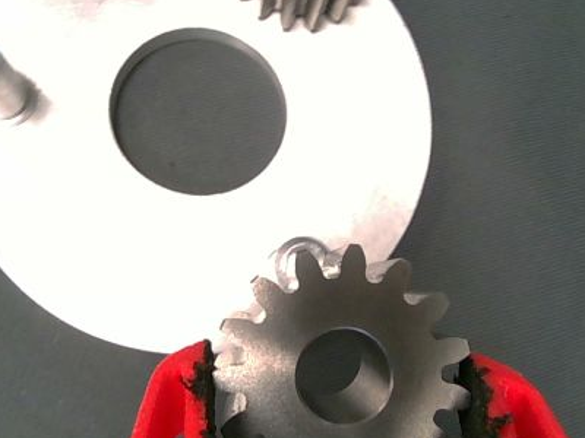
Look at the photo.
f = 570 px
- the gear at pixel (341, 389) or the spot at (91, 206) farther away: spot at (91, 206)
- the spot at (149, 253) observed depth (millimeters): 152
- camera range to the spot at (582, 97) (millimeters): 185
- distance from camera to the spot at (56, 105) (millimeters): 155
